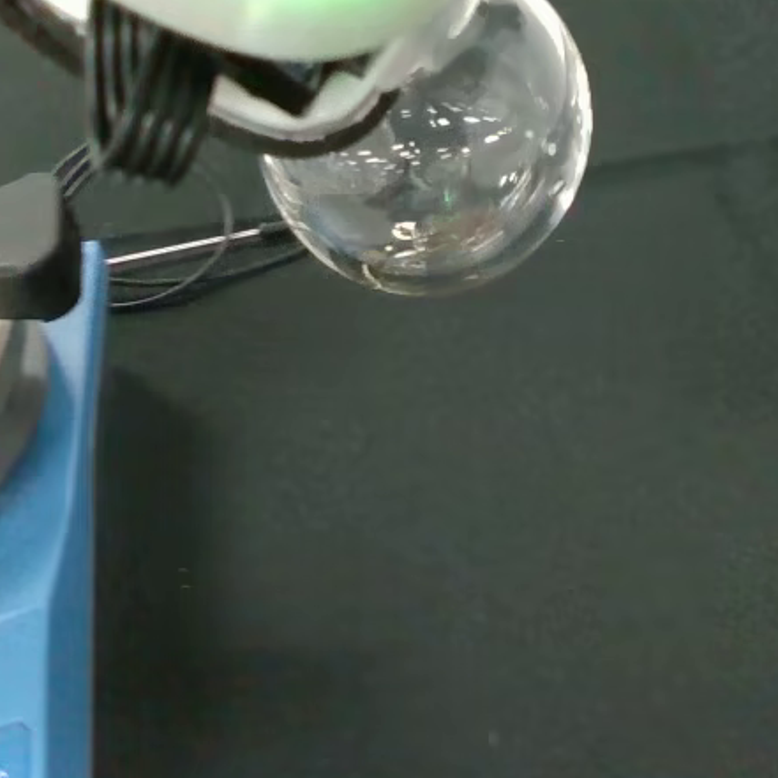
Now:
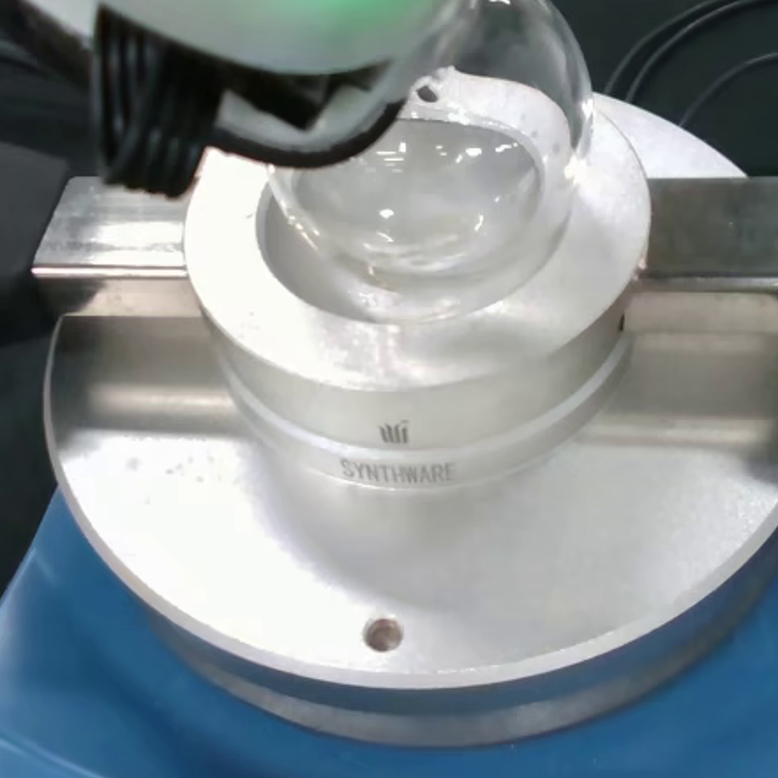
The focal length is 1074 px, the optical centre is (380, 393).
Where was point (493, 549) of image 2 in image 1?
out of view
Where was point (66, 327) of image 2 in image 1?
out of view
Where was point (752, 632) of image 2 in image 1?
[11, 508]
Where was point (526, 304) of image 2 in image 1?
out of view
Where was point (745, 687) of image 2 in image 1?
[1, 540]
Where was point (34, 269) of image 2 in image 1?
out of view
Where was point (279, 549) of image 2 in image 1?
out of view
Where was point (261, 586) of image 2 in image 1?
out of view
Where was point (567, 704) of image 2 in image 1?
out of view
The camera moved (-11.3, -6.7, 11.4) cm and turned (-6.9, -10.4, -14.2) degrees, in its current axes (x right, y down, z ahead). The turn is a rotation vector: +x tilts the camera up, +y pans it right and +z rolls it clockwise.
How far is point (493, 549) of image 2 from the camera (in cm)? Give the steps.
In image 1: out of view, so can't triangulate
Depth by eye ≈ 17.3 cm
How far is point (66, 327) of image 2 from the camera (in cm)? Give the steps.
In image 1: out of view, so can't triangulate
Depth by eye ≈ 20.8 cm
